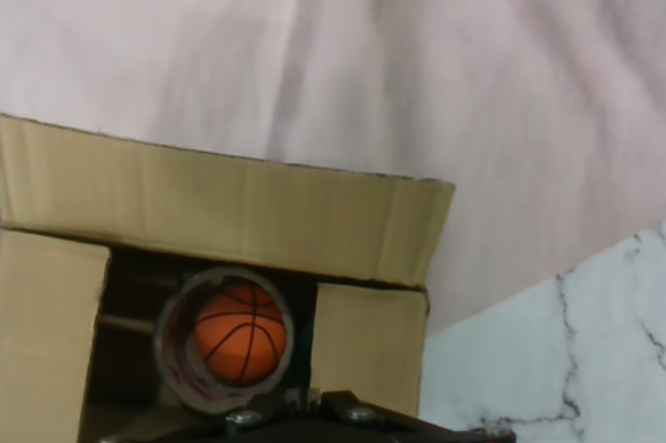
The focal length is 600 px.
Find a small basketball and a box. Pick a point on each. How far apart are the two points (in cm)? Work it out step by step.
Small basketball: at (240, 331), depth ≈ 35.9 cm
Box: at (104, 197), depth ≈ 26.6 cm
Gap across the image ≈ 8.9 cm
Depth gap = 35.9 - 26.6 = 9.3 cm
Distance = sqrt(gap across the image^2 + depth gap^2) = sqrt(8.9^2 + 9.3^2) = 12.9 cm
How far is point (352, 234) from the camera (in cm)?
26.8
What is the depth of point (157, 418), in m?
0.375
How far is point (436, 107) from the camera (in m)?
0.422
